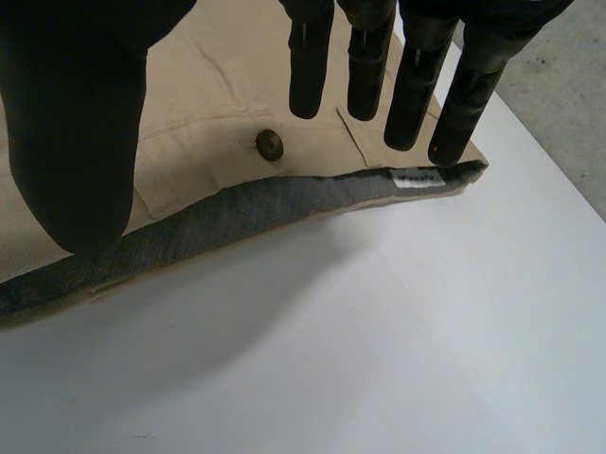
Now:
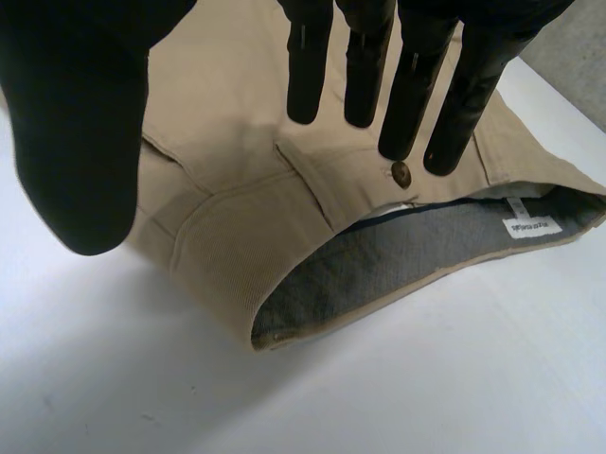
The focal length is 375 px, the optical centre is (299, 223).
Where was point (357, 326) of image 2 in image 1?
[216, 261]
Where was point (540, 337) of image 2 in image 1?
[408, 277]
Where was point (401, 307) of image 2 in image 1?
[268, 245]
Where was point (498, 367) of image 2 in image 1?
[362, 302]
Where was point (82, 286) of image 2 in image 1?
out of view
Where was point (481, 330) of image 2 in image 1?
[350, 269]
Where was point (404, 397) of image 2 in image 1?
[259, 329]
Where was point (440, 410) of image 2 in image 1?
[295, 341]
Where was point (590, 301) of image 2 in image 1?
[461, 247]
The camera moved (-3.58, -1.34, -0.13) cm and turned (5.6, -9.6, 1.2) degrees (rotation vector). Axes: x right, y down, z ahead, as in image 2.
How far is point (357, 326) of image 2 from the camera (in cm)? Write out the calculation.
Same point in image 1: (216, 261)
Lens distortion: small
Corrected for the turn = (216, 261) rotated by (-5.6, 9.6, -1.2) degrees = (281, 298)
Disparity in x = 281 − 357 = -76 px
Pixels from centre = 281 − 299 = -18 px
Depth = (focal length × move right − pixels from centre × move ahead) ÷ disparity = (375 × (-3.58) − (-18) × (-0.13)) ÷ (-76) = (-1342.5 − 2.34) ÷ (-76) = -1344.84 ÷ (-76) = 17.7 cm
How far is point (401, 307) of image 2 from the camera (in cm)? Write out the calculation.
Same point in image 1: (268, 245)
Lens distortion: small
Corrected for the turn = (268, 245) rotated by (-5.6, 9.6, -1.2) degrees = (332, 282)
Disparity in x = 332 − 401 = -69 px
Pixels from centre = 332 − 299 = 33 px
Depth = (focal length × move right − pixels from centre × move ahead) ÷ disparity = (375 × (-3.58) − 33 × (-0.13)) ÷ (-69) = (-1342.5 − (-4.29)) ÷ (-69) = -1338.21 ÷ (-69) = 19.4 cm
